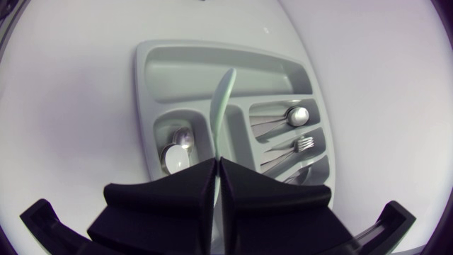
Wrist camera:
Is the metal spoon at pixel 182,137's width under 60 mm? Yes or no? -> Yes
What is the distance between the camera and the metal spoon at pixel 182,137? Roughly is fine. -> Around 7 in
